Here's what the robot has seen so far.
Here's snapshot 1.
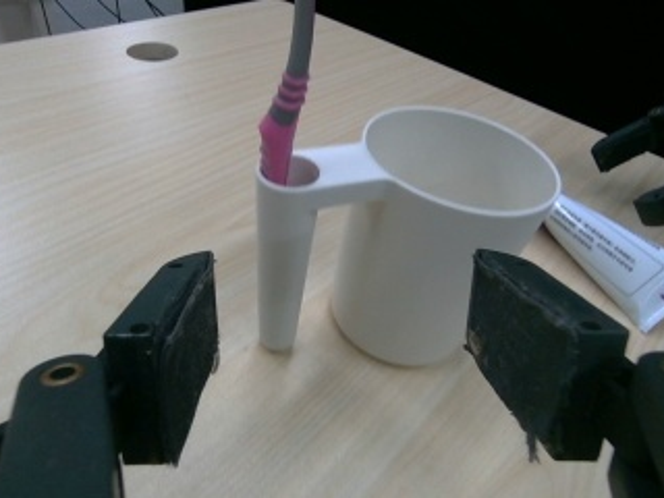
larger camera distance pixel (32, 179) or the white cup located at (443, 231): pixel (32, 179)
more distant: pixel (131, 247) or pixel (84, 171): pixel (84, 171)
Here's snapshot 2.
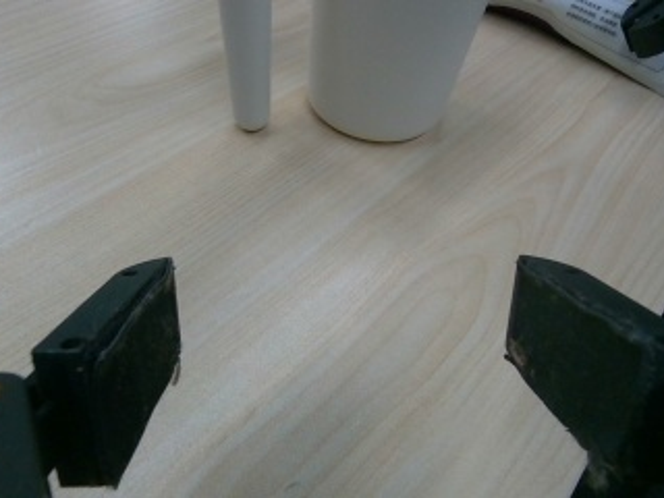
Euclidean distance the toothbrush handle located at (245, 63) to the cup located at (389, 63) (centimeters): 5.9
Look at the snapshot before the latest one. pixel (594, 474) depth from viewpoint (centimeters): 19.6
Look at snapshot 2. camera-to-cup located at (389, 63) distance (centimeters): 18.5
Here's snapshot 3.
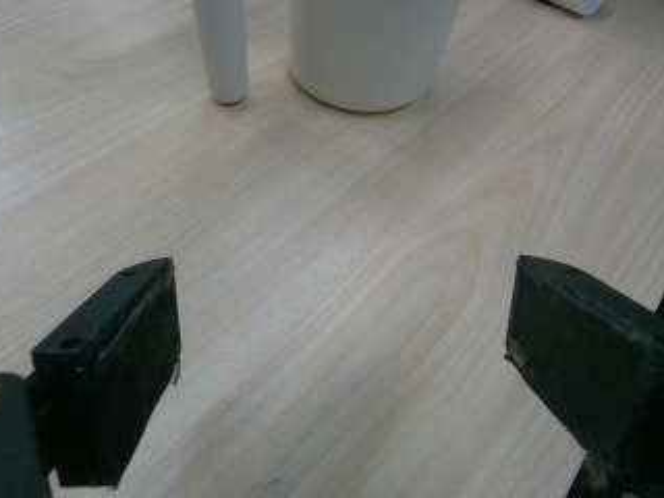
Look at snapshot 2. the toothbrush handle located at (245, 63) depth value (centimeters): 18.2
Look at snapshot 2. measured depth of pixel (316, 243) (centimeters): 17.7
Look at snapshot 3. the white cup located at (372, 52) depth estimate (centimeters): 18.0
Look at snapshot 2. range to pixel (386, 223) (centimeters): 18.8
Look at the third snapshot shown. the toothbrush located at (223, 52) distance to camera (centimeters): 17.5
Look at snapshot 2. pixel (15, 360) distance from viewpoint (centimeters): 13.3
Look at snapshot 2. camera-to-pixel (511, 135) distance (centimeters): 23.9
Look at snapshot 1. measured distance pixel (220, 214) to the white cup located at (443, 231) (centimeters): 16.1
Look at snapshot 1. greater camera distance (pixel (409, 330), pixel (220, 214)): pixel (220, 214)
